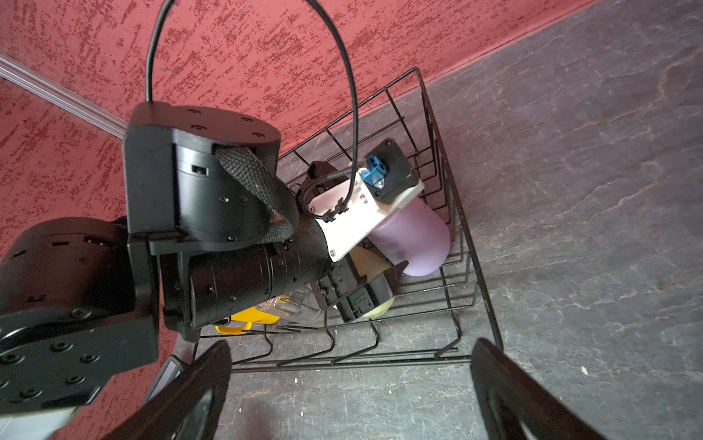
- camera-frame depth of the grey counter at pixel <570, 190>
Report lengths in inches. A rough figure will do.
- 11 in
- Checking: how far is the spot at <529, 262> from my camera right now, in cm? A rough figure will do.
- 29 cm
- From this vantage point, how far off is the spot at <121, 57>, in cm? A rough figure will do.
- 51 cm
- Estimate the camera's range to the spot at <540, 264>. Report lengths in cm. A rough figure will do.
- 28 cm
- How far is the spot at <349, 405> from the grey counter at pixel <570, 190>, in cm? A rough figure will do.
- 38 cm
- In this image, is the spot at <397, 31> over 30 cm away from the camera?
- yes
